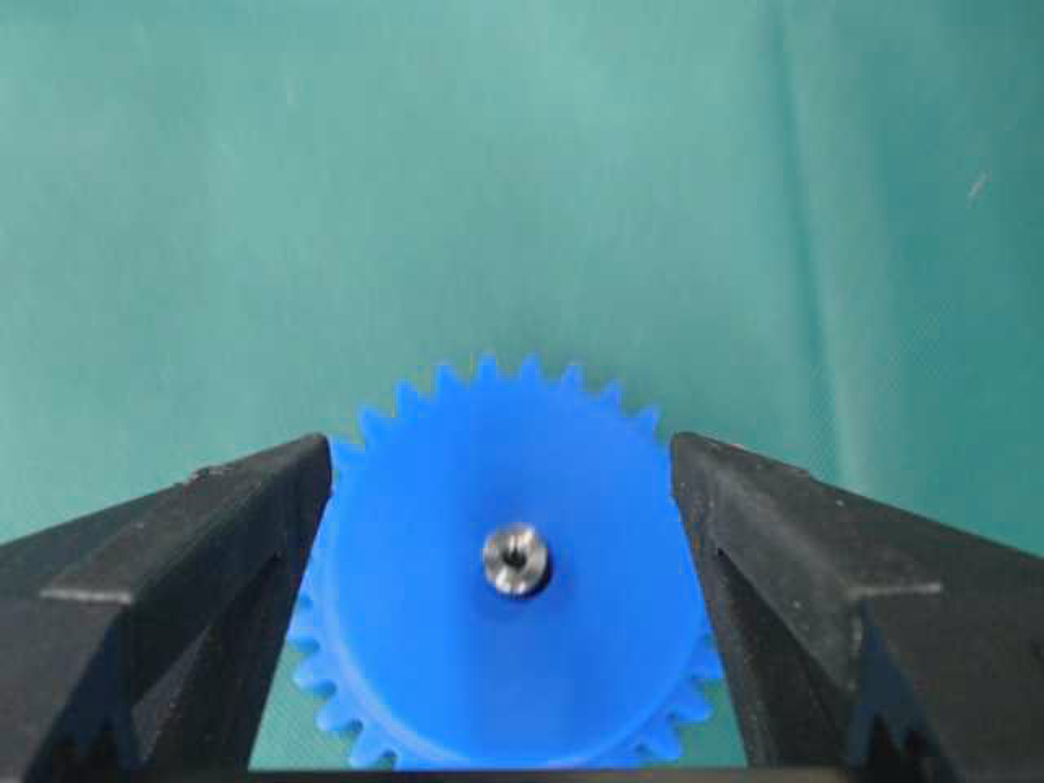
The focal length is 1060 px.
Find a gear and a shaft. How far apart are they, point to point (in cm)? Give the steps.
Gear: at (415, 589), depth ≈ 19.2 cm
Shaft: at (514, 558), depth ≈ 19.4 cm
Difference across the image ≈ 1.9 cm
Depth difference = 19.4 - 19.2 = 0.2 cm
Straight-line distance = sqrt(difference across the image^2 + depth difference^2) = sqrt(1.9^2 + 0.2^2) = 1.9 cm
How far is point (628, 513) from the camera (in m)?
0.199
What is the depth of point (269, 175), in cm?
25.0
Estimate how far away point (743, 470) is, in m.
0.125
